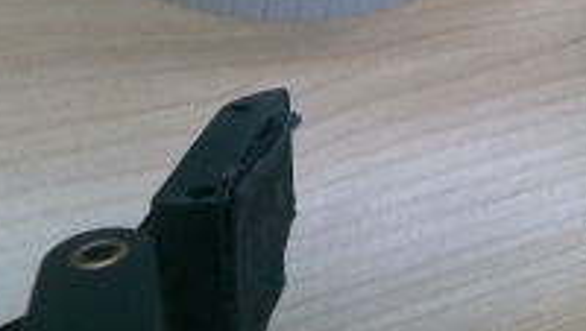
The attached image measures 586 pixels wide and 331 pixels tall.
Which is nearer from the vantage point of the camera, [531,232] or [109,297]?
[109,297]

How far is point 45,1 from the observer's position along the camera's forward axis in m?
0.199

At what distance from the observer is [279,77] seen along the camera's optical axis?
0.631 feet

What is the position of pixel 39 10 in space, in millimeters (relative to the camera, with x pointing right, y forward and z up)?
(-75, 197, 47)

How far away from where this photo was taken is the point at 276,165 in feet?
0.295

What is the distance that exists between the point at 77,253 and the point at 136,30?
0.136m

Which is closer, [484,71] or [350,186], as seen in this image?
[350,186]

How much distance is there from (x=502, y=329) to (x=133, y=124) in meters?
0.110

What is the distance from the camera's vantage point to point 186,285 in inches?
3.05

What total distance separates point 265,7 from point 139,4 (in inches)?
1.54

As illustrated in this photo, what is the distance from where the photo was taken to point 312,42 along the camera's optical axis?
0.201m

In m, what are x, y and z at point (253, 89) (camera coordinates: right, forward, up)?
(-0.011, 0.189, 0.023)

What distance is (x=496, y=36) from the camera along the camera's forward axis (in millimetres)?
210

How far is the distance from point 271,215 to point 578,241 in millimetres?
118

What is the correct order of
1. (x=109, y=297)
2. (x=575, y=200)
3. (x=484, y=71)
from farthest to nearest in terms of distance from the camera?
(x=484, y=71) > (x=575, y=200) > (x=109, y=297)

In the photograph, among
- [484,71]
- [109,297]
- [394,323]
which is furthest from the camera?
[484,71]

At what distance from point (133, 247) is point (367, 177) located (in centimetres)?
11.1

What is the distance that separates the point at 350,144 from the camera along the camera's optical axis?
182mm

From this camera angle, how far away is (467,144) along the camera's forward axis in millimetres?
185

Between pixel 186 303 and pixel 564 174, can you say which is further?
pixel 564 174

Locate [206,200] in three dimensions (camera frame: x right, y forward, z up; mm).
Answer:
(-9, 74, -4)

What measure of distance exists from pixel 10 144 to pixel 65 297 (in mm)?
119

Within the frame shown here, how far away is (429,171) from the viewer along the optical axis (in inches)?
7.05
